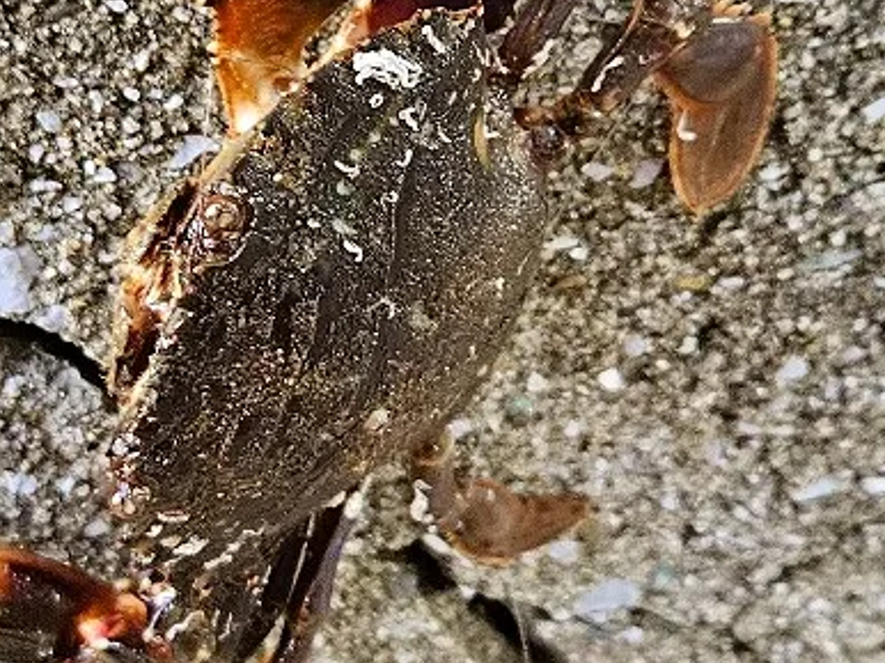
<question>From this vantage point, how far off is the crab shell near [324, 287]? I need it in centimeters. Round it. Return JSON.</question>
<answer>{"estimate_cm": 25}</answer>
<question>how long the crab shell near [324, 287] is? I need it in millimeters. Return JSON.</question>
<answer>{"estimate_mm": 72}</answer>
